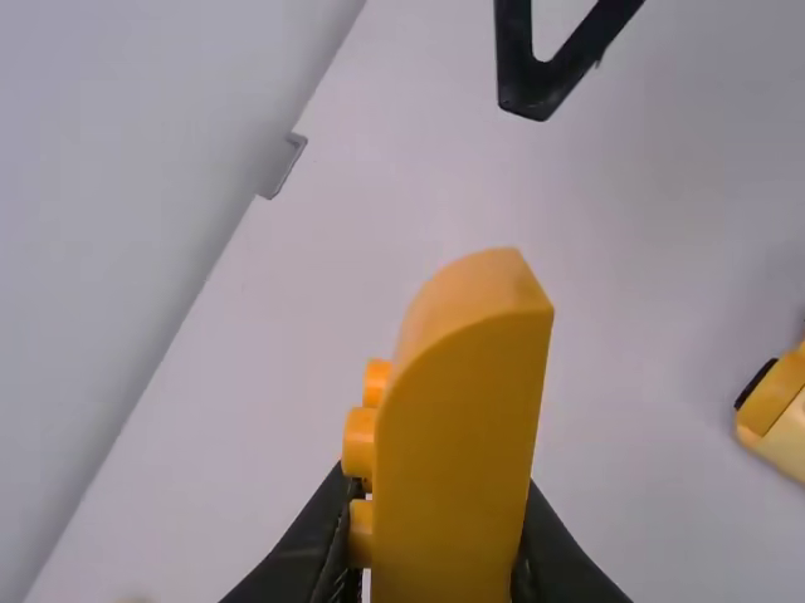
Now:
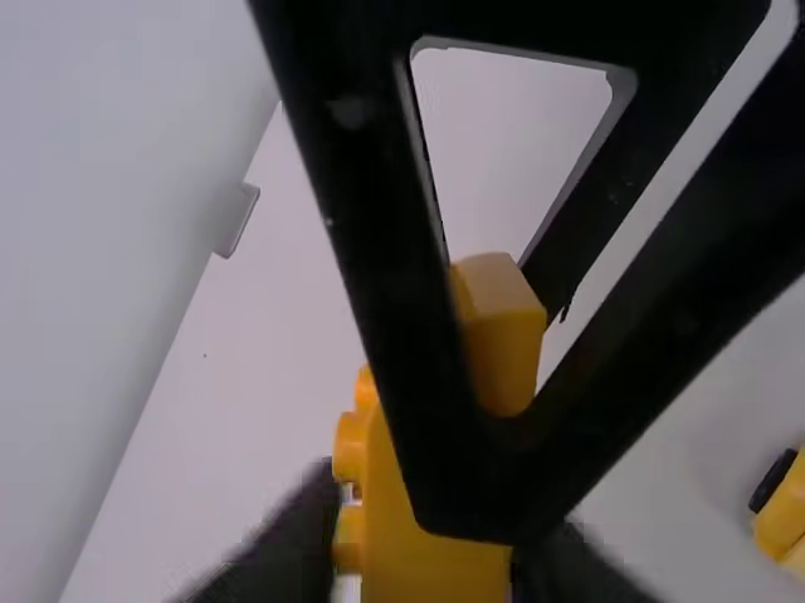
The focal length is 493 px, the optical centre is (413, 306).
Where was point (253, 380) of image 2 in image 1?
[287, 307]
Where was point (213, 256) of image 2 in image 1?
[255, 198]
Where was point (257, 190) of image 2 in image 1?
[304, 140]
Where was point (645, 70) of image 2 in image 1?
moved
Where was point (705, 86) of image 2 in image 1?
moved
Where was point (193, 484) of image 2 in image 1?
[220, 399]
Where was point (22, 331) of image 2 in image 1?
[79, 243]
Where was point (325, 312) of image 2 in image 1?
[361, 247]
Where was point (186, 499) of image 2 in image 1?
[213, 413]
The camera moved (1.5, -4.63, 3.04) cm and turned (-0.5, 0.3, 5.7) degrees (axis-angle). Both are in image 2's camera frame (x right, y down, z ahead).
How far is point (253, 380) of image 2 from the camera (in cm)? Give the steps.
In image 1: (287, 307)
Lens distortion: small
Corrected for the turn = (287, 307) rotated by (0.5, -0.3, -5.7) degrees = (285, 315)
Parallax in y = 315 - 380 = -65 px
Pixels from centre = 315 - 306 = 9 px
Depth = (focal length * move down - pixels from centre * move ahead) / parallax = (493 * (-4.63) - 9 * 3.04) / (-65) = (-2282.59 - 27.36) / (-65) = -2309.95 / (-65) = 35.5 cm
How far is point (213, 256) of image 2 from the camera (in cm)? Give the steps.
In image 1: (255, 198)
Lens distortion: small
Corrected for the turn = (255, 198) rotated by (0.5, -0.3, -5.7) degrees = (242, 210)
Parallax in y = 210 - 256 = -46 px
Pixels from centre = 210 - 306 = -96 px
Depth = (focal length * move down - pixels from centre * move ahead) / parallax = (493 * (-4.63) - (-96) * 3.04) / (-46) = (-2282.59 - (-291.84)) / (-46) = -1990.75 / (-46) = 43.3 cm
